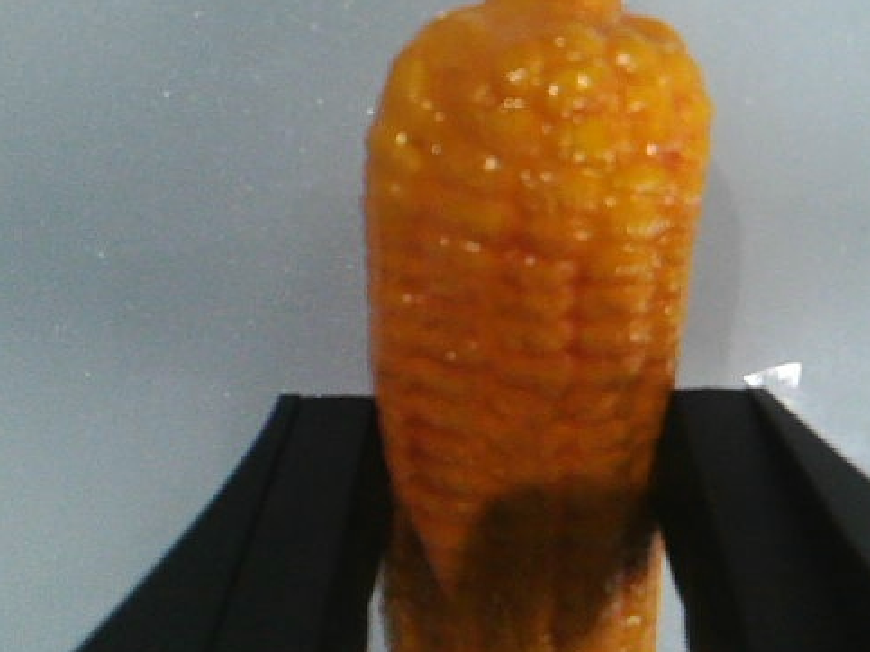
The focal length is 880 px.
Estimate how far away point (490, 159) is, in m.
0.096
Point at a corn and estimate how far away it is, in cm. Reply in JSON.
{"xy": [543, 224], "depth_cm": 9.6}
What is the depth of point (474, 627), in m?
0.109
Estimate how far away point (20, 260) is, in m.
0.146
